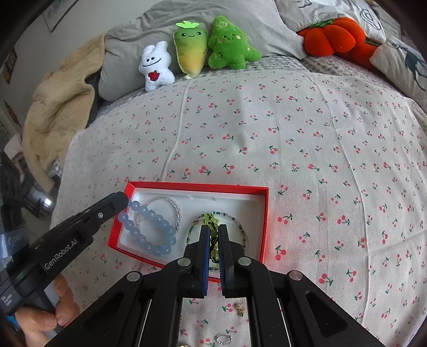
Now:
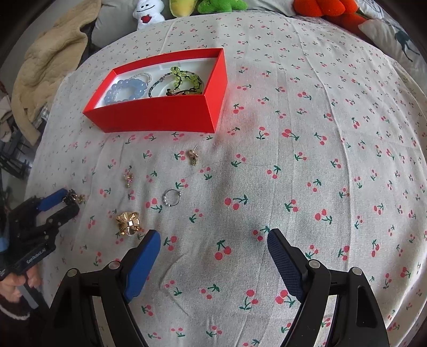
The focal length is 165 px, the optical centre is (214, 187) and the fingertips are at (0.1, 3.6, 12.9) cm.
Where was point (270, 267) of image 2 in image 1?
out of view
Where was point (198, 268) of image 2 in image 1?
out of view
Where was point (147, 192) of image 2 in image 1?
[200, 334]
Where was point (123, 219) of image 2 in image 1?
out of view
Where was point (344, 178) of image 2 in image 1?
[362, 306]
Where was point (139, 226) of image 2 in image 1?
out of view
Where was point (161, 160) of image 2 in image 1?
[209, 310]
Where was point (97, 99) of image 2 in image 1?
[119, 228]
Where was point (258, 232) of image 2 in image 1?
out of view
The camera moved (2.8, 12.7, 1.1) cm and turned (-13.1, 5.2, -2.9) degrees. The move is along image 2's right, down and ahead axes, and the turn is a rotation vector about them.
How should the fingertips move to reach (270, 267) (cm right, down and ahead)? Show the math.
Match in image 1: out of view, so can't triangulate
Depth: about 11.1 cm
Right of the camera: about 4.3 cm
Down from the camera: about 6.2 cm
From the fingertips = (right, down, depth) - fingertips = (4.3, 6.2, 11.1) - (0.1, 3.6, 12.9) = (4.2, 2.6, -1.8) cm
Between the fingers? no
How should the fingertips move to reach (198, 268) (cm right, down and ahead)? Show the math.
Match in image 1: out of view, so can't triangulate
Depth: about 11.7 cm
Right of the camera: about -1.3 cm
Down from the camera: about 6.3 cm
From the fingertips = (right, down, depth) - fingertips = (-1.3, 6.3, 11.7) - (0.1, 3.6, 12.9) = (-1.4, 2.7, -1.2) cm
Between the fingers? no
